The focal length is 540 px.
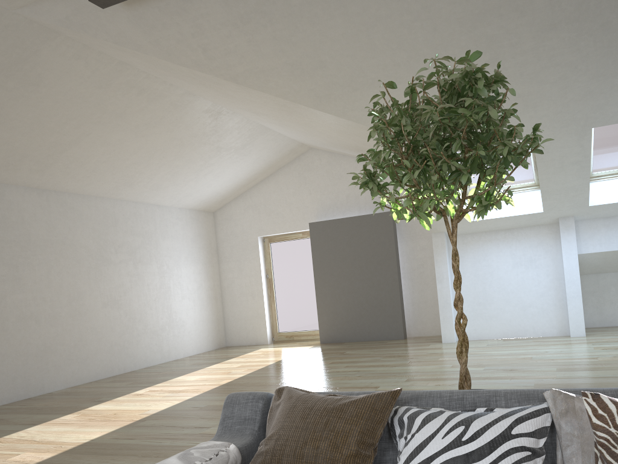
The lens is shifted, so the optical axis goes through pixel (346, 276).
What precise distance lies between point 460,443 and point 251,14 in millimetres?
4118

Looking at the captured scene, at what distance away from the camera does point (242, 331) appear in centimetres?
1087

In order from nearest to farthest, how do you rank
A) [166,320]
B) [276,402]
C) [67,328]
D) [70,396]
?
[276,402]
[70,396]
[67,328]
[166,320]

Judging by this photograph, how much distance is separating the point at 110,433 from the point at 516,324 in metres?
5.81

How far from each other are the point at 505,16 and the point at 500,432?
391 cm

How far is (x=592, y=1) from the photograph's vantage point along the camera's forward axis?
4.23m

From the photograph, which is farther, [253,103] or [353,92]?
[253,103]

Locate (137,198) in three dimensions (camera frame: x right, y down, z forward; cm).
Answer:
(-347, -130, 892)

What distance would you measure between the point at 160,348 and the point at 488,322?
5.50 metres

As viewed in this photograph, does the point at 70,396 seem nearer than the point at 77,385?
Yes

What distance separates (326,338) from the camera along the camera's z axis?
9.85 m

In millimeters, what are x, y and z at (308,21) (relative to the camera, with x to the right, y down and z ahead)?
(-323, -2163, 4548)

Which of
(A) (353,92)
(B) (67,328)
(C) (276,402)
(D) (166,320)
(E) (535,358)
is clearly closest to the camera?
(C) (276,402)

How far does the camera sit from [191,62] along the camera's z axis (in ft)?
16.6

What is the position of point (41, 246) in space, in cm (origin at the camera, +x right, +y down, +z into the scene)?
(-413, -40, 728)

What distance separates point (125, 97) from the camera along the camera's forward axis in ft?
20.8

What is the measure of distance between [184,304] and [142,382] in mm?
2753

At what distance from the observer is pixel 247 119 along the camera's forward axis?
8.11 m

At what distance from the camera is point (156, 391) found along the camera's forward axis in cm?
651

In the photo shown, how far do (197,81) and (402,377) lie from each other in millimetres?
3917

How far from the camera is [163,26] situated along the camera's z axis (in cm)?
467

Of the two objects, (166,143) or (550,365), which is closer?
(550,365)

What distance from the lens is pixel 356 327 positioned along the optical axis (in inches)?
379
